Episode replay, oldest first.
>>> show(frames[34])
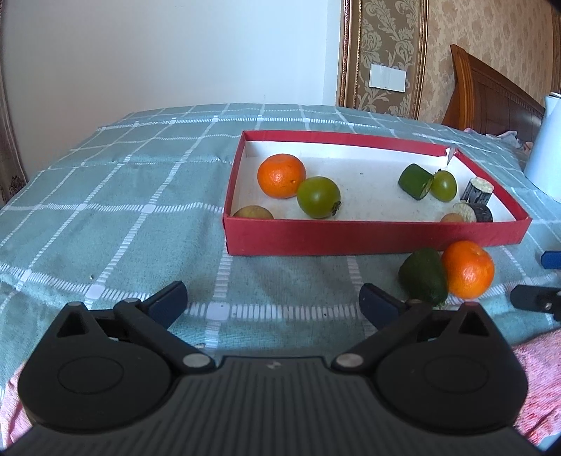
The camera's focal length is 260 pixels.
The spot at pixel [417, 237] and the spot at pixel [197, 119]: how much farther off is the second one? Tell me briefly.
320 mm, approximately.

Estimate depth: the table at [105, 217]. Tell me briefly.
Approximately 215 mm.

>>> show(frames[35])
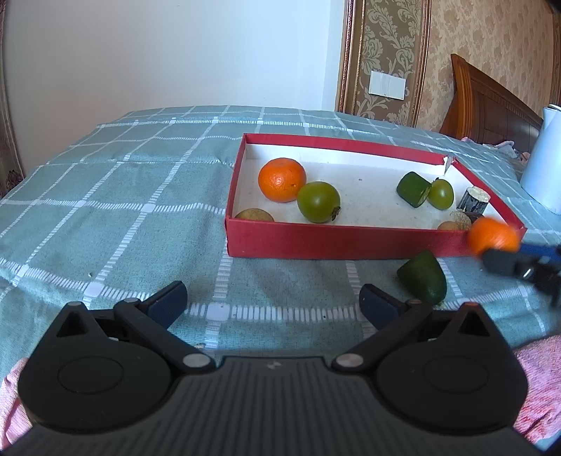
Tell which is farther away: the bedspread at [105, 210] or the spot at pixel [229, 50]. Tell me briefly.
The spot at pixel [229, 50], I'd say.

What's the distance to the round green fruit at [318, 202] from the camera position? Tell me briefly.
203 mm or so.

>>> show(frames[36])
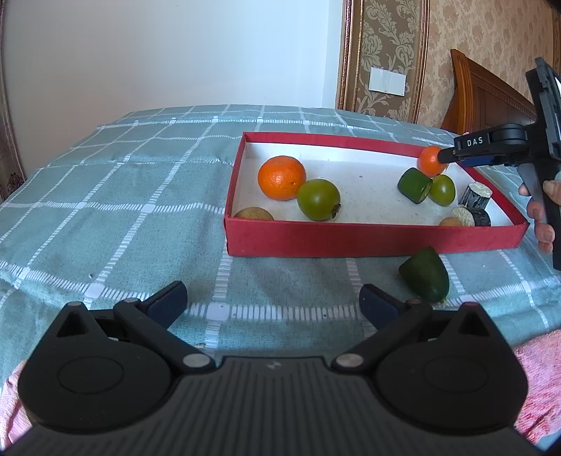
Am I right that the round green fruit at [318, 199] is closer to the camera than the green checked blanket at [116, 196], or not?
Yes.

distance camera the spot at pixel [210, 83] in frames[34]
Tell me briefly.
It's about 754 mm away.

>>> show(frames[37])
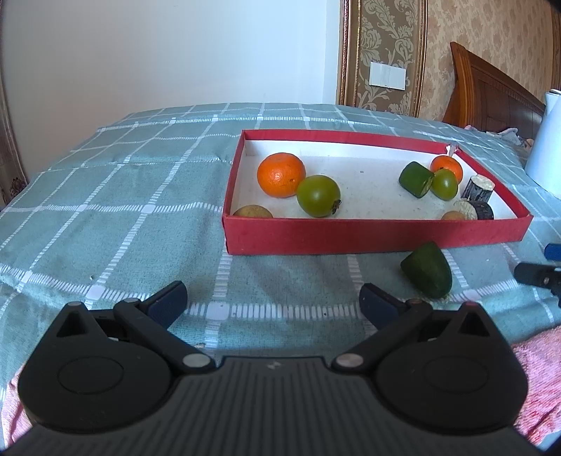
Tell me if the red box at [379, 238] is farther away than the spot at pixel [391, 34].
No.

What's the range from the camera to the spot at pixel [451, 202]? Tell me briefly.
Roughly 249 mm.

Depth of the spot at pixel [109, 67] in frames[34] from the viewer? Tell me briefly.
Approximately 616 mm.

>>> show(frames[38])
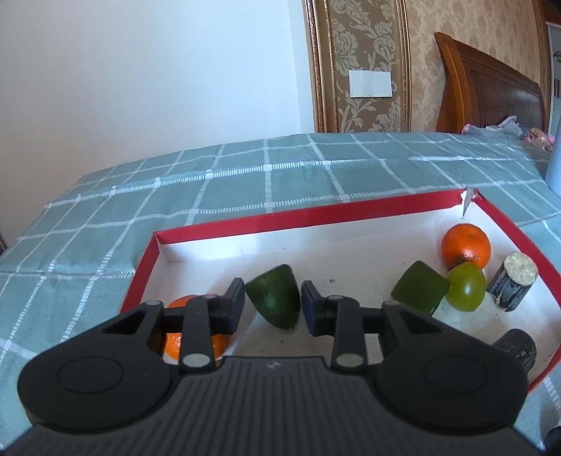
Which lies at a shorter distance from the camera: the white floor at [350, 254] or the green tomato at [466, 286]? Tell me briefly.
the green tomato

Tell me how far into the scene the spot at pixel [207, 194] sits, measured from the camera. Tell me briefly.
The camera is 339 mm from the spot at pixel [207, 194].

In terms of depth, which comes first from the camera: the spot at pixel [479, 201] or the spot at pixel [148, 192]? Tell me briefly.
the spot at pixel [479, 201]

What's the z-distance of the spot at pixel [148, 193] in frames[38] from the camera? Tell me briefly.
Roughly 369 mm from the viewpoint.

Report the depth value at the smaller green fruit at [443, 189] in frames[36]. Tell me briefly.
It's about 244 mm away.

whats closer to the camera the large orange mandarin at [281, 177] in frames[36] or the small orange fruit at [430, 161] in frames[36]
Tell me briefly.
The closer one is the large orange mandarin.

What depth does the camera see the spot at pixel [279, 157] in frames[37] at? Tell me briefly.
The camera is 227 mm from the spot at pixel [279, 157] in frames[37].

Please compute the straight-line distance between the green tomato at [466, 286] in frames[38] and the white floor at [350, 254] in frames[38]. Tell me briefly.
It comes to 100 mm.

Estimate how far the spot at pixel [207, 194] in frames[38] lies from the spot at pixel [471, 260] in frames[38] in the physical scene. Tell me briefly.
Close to 308 mm.

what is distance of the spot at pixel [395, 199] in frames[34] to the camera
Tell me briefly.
Roughly 252 mm.

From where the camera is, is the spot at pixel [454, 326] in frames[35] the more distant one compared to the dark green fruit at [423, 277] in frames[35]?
No.

